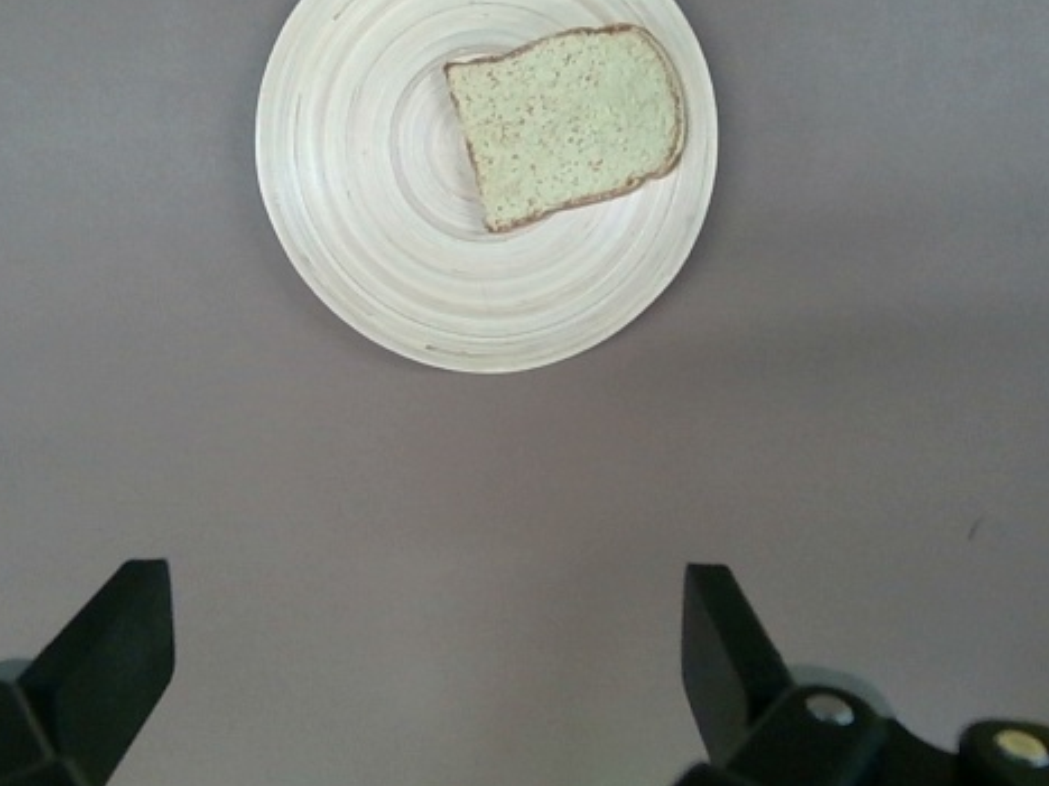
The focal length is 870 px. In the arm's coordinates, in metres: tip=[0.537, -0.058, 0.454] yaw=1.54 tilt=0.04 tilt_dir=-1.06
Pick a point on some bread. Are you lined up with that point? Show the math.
Bread: at (572, 119)
Spot straight below the gripper: (488, 309)
Error right in the image ≈ 0.057 m
Error up in the image ≈ 0.126 m
Image right, in the arm's axes = (cos(yaw), sin(yaw)) = (cos(1.54), sin(1.54)) = (0.031, 1.000)
Image up, in the arm's axes = (-sin(yaw), cos(yaw)) = (-1.000, 0.031)
Move = error right · image right + error up · image up = 0.057 · (0.031, 1.000) + 0.126 · (-1.000, 0.031) = (-0.124, 0.061) m
Goal = tip + move = (0.537, -0.058) + (-0.124, 0.061) = (0.413, 0.003) m
Distance to move = √((-0.124)² + 0.061²) = 0.138 m
Lined up (within 0.02 m)? 0.138 ≥ 0.02, so no
